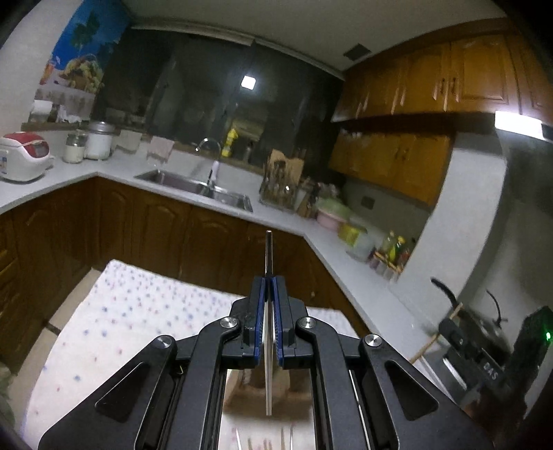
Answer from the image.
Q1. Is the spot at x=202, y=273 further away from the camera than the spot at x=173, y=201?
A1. Yep.

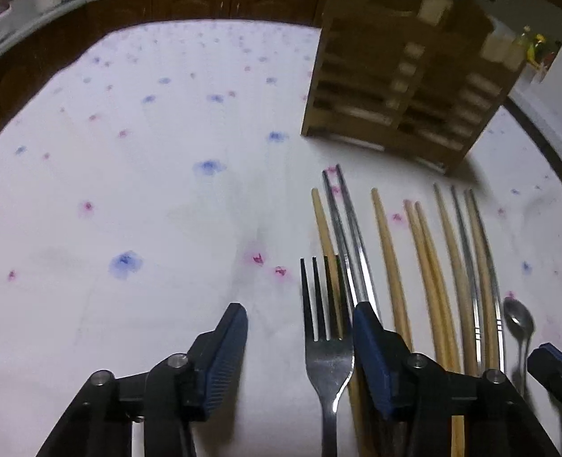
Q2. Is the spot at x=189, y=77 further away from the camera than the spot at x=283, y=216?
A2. Yep.

